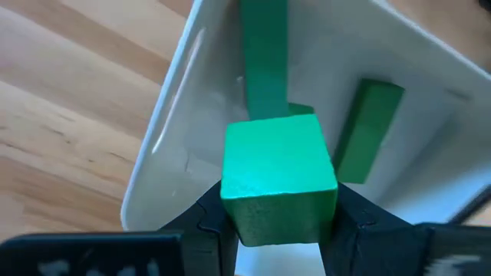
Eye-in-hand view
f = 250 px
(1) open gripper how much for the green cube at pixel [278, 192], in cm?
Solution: 3 cm.
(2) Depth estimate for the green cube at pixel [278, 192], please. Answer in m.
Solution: 0.07 m.
